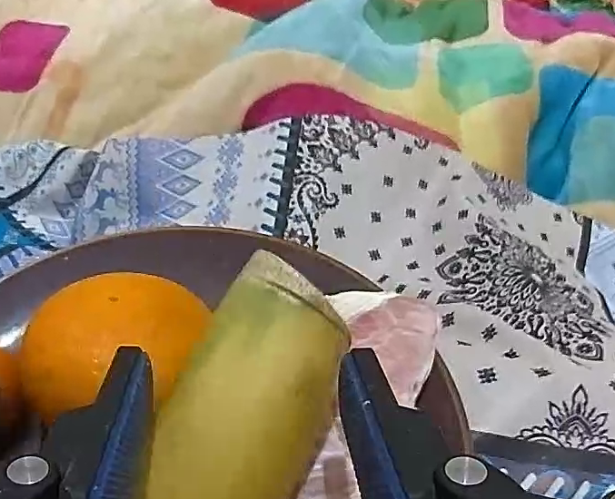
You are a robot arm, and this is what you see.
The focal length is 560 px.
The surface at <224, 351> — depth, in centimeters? Roughly 13.0 centimeters.
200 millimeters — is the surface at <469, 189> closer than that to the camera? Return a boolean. False
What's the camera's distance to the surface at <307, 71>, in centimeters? Roughly 35.4 centimeters.
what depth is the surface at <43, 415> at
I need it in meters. Roughly 0.148 meters.
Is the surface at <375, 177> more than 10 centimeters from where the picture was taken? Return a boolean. True
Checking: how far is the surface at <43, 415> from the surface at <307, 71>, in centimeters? Roughly 27.5 centimeters.
